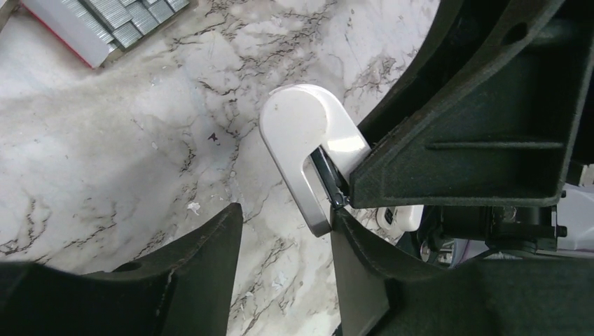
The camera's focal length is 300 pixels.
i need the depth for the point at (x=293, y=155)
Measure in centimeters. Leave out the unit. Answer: 11.6
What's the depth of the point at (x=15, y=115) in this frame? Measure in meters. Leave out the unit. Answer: 0.130
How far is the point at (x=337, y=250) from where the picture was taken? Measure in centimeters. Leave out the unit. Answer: 11.6
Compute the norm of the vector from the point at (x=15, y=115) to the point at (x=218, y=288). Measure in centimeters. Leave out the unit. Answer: 11.8
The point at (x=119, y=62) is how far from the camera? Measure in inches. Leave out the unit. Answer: 6.3
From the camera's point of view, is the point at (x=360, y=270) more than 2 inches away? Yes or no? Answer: yes
